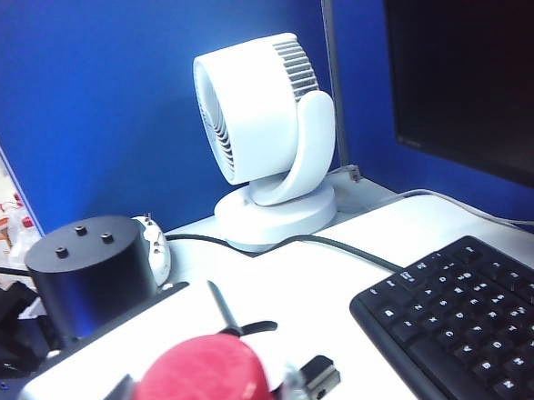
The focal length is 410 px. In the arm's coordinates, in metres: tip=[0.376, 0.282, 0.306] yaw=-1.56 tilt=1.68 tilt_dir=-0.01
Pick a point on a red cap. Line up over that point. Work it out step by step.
Red cap: pixel (205, 388)
Going straight down, the gripper lands at: (209, 377)
Gap right in the picture ~ 0.001 m
Gap up in the picture ~ -0.006 m
Picture right, in the arm's axes = (cos(yaw), sin(yaw)) = (cos(-1.56), sin(-1.56)) = (0.011, -1.000)
Picture up, in the arm's axes = (-sin(yaw), cos(yaw)) = (1.000, 0.011)
Move = gap right * picture right + gap up * picture up = 0.001 * (0.011, -1.000) + (-0.006) * (1.000, 0.011) = (-0.006, -0.001) m
Target = tip + move = (0.376, 0.282) + (-0.006, -0.001) = (0.370, 0.281) m
Length of the move = sqrt((-0.006)**2 + (-0.001)**2) = 0.006 m
Lined up to begin with (within 0.02 m)? 0.006 < 0.02, so yes
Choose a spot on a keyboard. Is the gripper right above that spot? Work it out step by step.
Keyboard: pixel (449, 320)
Going straight down, the gripper lands at: (209, 377)
Gap right in the picture ~ 0.146 m
Gap up in the picture ~ 0.213 m
Picture right, in the arm's axes = (cos(yaw), sin(yaw)) = (cos(-1.56), sin(-1.56)) = (0.011, -1.000)
Picture up, in the arm's axes = (-sin(yaw), cos(yaw)) = (1.000, 0.011)
Move = gap right * picture right + gap up * picture up = 0.146 * (0.011, -1.000) + 0.213 * (1.000, 0.011) = (0.215, -0.144) m
Target = tip + move = (0.376, 0.282) + (0.215, -0.144) = (0.591, 0.138) m
Length of the move = sqrt(0.215**2 + (-0.144)**2) = 0.259 m
Lined up (within 0.02 m)? 0.259 >= 0.02, so no
